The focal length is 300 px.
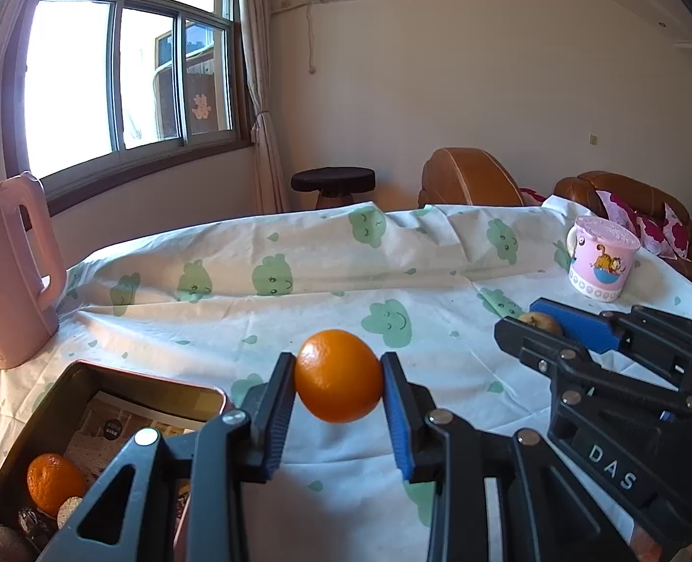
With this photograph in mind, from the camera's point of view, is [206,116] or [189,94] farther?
[206,116]

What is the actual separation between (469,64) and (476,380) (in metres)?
2.492

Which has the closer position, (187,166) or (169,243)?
(169,243)

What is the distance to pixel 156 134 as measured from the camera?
1.244 m

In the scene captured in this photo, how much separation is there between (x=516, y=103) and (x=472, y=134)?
50.6 centimetres

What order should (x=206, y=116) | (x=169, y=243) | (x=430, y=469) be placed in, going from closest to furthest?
(x=430, y=469), (x=169, y=243), (x=206, y=116)

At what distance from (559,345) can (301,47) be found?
2.659m

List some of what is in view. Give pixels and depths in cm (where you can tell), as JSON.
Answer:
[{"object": "pink cartoon mug", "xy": [601, 264]}, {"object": "white tablecloth", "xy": [297, 303], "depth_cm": 28.9}, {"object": "metal tin", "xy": [151, 383], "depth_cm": 14.9}, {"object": "stool", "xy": [334, 181], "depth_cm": 186.8}, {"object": "pink jug", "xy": [6, 269]}]

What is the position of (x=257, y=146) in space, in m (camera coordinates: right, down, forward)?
(-0.663, -1.026, 2.025)

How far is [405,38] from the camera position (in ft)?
5.619

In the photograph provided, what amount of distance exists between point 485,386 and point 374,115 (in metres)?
2.348

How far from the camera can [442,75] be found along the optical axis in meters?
1.818

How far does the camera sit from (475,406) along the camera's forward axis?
177 mm

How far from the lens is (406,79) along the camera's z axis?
1.892 metres

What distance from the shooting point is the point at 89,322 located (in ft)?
0.821

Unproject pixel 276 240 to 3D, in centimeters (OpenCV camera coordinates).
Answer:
(-7.8, -4.6, 32.6)

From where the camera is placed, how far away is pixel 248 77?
5.640 ft

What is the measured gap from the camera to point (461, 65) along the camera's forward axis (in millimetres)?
1738
